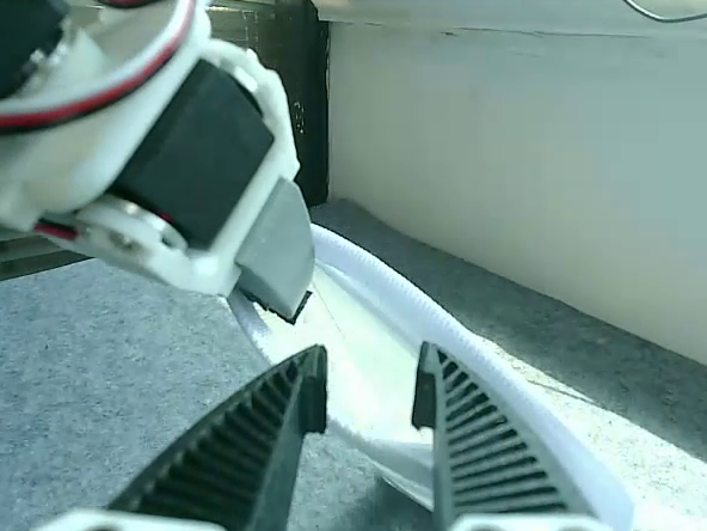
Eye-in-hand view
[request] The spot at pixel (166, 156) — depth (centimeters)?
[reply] It's about 11.4 centimeters away.
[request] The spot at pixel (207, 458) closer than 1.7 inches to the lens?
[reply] no
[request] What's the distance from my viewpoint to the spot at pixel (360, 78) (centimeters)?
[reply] That's 67.8 centimeters.
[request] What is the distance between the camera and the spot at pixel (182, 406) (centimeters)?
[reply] Close to 37.4 centimeters.
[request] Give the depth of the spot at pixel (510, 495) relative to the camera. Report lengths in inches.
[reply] Close to 3.3 inches.
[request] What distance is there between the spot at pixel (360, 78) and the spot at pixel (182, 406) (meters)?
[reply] Just about 0.467 meters.
